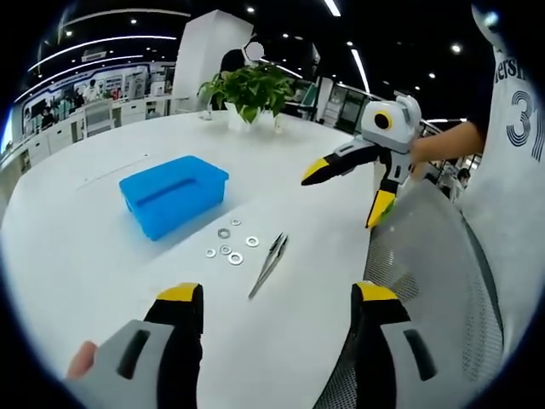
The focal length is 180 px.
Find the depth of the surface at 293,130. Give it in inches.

40 in.

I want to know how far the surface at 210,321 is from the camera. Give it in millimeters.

148 mm.

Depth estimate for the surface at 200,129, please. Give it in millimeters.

701 mm.

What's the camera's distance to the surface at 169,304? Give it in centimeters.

7 cm.

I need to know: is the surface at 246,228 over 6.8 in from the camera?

Yes.

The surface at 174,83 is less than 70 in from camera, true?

No.

